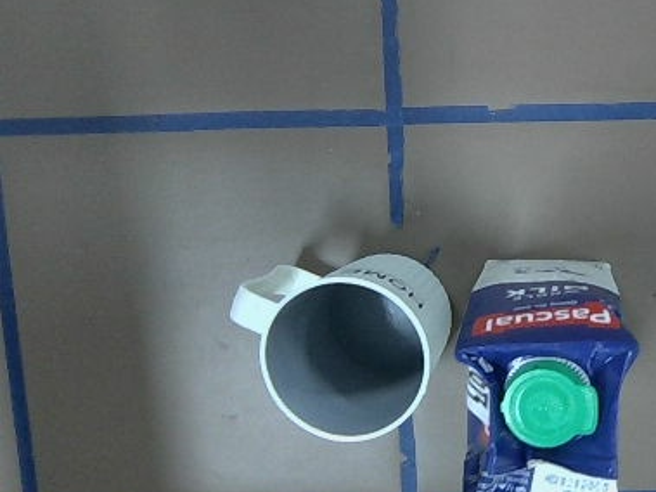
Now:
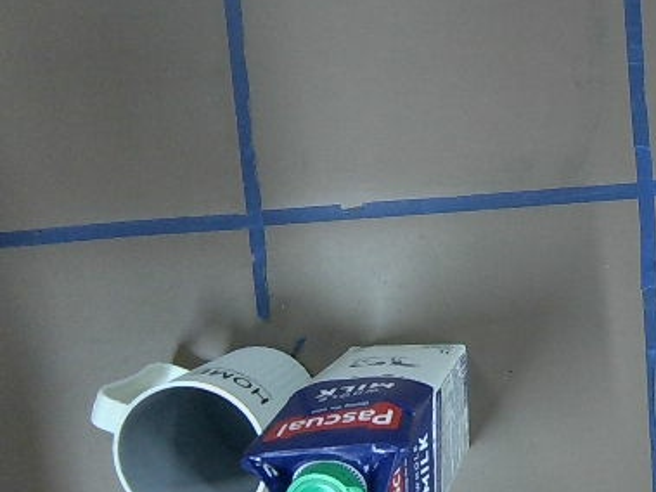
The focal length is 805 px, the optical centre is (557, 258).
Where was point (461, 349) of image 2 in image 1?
[608, 267]
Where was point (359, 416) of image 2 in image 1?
[573, 314]
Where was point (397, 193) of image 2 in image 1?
[549, 96]
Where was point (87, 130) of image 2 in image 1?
[217, 9]
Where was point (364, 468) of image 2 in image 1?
[589, 368]
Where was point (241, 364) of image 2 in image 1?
[387, 267]
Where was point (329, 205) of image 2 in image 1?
[476, 105]
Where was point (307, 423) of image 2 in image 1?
[515, 319]
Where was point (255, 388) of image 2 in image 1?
[409, 292]
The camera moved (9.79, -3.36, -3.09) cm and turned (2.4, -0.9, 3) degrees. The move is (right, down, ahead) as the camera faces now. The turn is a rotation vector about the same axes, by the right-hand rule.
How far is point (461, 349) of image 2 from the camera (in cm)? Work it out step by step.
In image 1: (608, 267)
Lens distortion: small
With the camera's turn undone = (608, 267) rotated by (-2.4, 0.9, -3) degrees = (622, 298)
Shift in x = 622 - 461 = 161 px
Pixels from centre = 622 - 557 = 65 px
Depth = (focal length × move right - pixels from centre × move ahead) / shift = (805 × 9.79 - 65 × (-3.09)) / 161 = (7880.95 - (-200.85)) / 161 = 8081.8 / 161 = 50.2 cm
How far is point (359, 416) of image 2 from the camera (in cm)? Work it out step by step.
In image 1: (573, 314)
Lens distortion: small
With the camera's turn undone = (573, 314) rotated by (-2.4, 0.9, -3) degrees = (590, 347)
Shift in x = 590 - 359 = 231 px
Pixels from centre = 590 - 557 = 33 px
Depth = (focal length × move right - pixels from centre × move ahead) / shift = (805 × 9.79 - 33 × (-3.09)) / 231 = (7880.95 - (-101.97)) / 231 = 7982.92 / 231 = 34.6 cm
